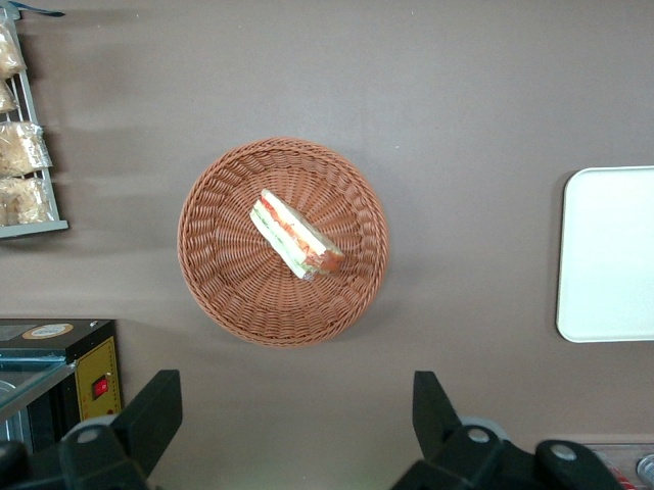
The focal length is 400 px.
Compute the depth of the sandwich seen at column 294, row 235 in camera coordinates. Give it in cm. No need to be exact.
50cm
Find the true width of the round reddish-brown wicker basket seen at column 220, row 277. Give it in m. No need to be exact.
0.29m
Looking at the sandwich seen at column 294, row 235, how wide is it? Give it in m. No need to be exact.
0.05m
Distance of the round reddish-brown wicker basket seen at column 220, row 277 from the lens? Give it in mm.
598mm
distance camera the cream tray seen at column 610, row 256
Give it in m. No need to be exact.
0.59m
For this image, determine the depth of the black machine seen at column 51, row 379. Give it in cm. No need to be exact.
49cm
